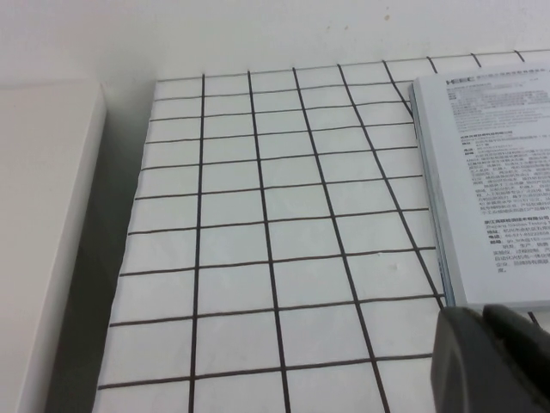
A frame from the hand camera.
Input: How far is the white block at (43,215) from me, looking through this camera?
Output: 0.407 metres
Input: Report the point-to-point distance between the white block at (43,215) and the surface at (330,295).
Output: 0.236 metres
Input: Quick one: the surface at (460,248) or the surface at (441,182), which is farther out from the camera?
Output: the surface at (441,182)
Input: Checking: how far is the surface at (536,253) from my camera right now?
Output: 0.347 metres
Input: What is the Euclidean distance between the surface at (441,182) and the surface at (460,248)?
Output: 0.075 metres
